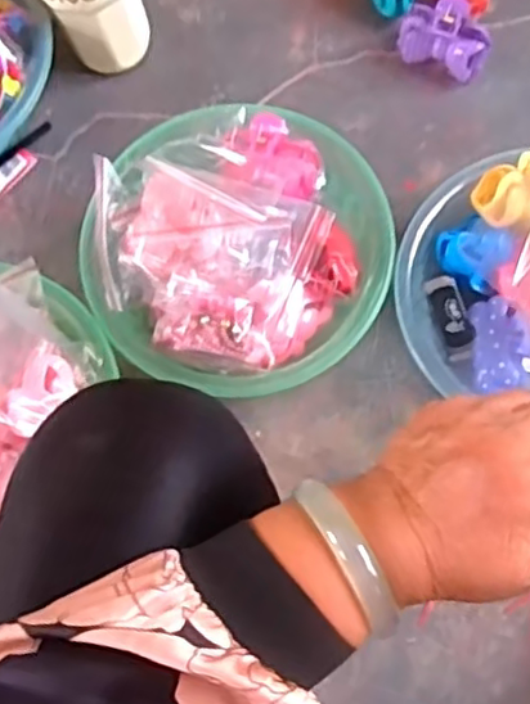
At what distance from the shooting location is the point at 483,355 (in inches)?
24.17

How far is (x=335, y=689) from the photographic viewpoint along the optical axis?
2.456 ft

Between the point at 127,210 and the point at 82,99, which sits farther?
the point at 82,99

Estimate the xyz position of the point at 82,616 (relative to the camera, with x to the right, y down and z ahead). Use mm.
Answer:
(-66, 99, 293)

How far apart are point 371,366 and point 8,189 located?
1.194 feet

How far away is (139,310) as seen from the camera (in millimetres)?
651

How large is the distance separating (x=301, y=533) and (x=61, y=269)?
18.98 inches

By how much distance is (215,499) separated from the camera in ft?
1.27

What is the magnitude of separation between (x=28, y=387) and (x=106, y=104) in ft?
1.03

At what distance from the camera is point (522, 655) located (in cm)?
73.2

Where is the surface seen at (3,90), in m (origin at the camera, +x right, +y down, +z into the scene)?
(-0.208, -0.208, 0.701)

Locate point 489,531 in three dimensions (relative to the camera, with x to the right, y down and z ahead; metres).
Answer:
(0.087, 0.070, 0.291)

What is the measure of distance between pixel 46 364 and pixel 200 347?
108mm

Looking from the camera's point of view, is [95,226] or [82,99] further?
[82,99]

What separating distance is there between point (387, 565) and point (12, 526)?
0.601 feet

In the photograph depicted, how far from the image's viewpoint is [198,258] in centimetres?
63.2

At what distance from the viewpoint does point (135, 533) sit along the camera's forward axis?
37.4cm

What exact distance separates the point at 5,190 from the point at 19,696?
1.836 feet

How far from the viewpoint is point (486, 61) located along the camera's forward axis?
744mm

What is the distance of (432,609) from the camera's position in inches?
30.01

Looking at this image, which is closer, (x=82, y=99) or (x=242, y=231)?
(x=242, y=231)
